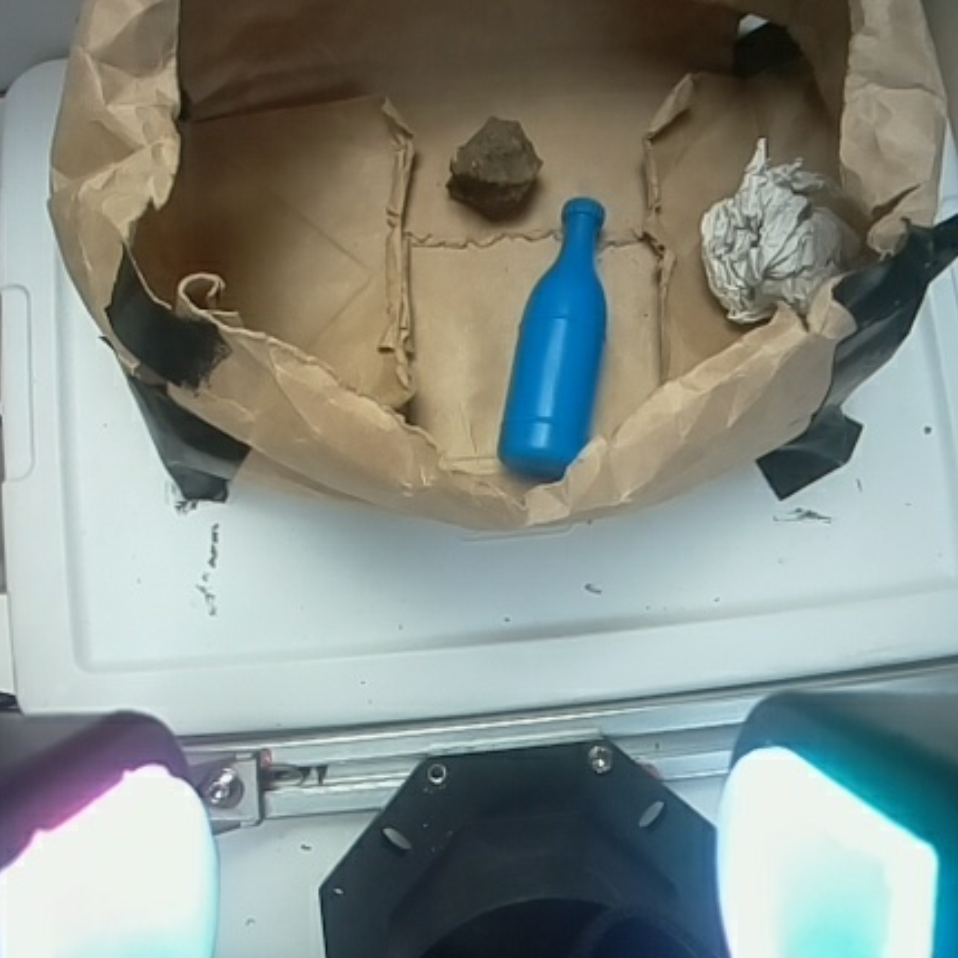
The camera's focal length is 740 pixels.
### Measure the width of the rock located at (x=497, y=168) from the image. Measure in centimetres. Roughly is fine. Number only.
3

### Need depth of the blue bottle from the camera. Measure in centimetres. Roughly is fine. Number only.
27

### distance from camera to the white tray (centimetres)? Roughly is fine. Number only.
29

